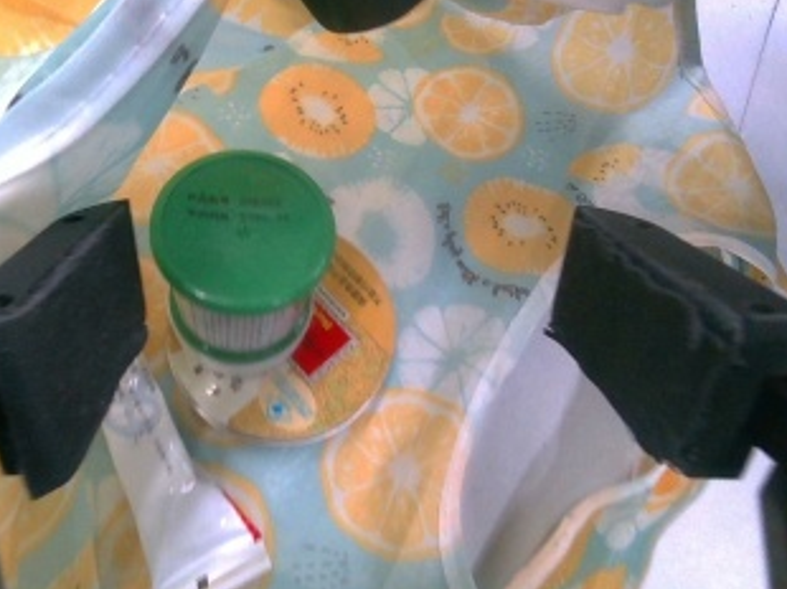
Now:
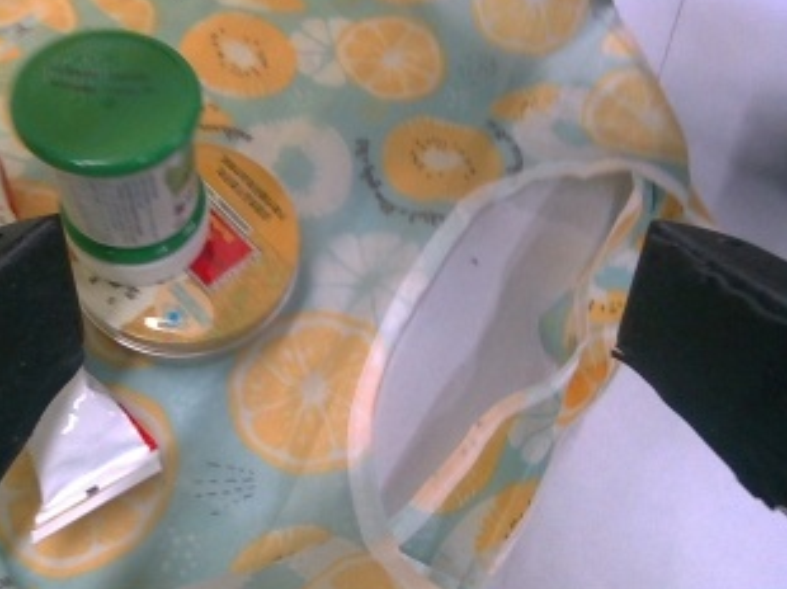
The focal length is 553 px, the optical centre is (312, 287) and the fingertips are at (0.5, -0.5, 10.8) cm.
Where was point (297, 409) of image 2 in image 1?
[389, 491]
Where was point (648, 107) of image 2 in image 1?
[735, 175]
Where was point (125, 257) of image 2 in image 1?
[237, 357]
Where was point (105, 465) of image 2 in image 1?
[212, 552]
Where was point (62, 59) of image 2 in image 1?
[198, 185]
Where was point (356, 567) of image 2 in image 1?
out of view
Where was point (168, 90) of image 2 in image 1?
[302, 217]
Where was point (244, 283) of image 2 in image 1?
[344, 373]
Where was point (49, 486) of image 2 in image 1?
[160, 571]
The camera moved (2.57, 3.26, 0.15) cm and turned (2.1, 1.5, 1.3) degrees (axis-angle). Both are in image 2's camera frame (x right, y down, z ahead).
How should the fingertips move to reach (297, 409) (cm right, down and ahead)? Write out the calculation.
In image 1: (389, 491)
Lens distortion: small
Corrected for the turn = (389, 491) rotated by (-2.1, -1.5, -1.3) degrees = (380, 512)
Disparity in y = 512 - 409 = 103 px
Pixels from centre = 512 - 287 = 225 px
Depth = (focal length × move down - pixels from centre × move ahead) / disparity = (553 × 3.26 - 225 × 0.15) / 103 = (1802.78 - 33.75) / 103 = 1769.03 / 103 = 17.2 cm
Right of the camera = (x - centre x) × depth / focal length = (297 - 312) × 17.2 / 553 = -0.5 cm
Down from the camera = (y - centre y) × depth / focal length = (409 - 287) × 17.2 / 553 = 3.8 cm
Offset = (right, down, depth) - fingertips = (-0.5, 3.8, 17.2) - (0.5, -0.5, 10.8) = (-1.0, 4.3, 6.4) cm
Between the fingers? no
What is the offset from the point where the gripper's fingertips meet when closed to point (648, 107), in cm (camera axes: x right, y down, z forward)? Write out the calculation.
In image 1: (735, 175)
Lens distortion: small
Corrected for the turn = (735, 175) rotated by (-2.1, -1.5, -1.3) degrees = (707, 189)
Disparity in y = 189 - 107 = 82 px
Pixels from centre = 189 - 287 = -98 px
Depth = (focal length × move down - pixels from centre × move ahead) / disparity = (553 × 3.26 - (-98) × 0.15) / 82 = (1802.78 - (-14.7)) / 82 = 1817.48 / 82 = 22.2 cm
Right of the camera ≈ 13.7 cm
Down from the camera ≈ -7.2 cm
Offset = (right, down, depth) - fingertips = (13.7, -7.2, 22.2) - (0.5, -0.5, 10.8) = (13.2, -6.7, 11.4) cm
Between the fingers? no
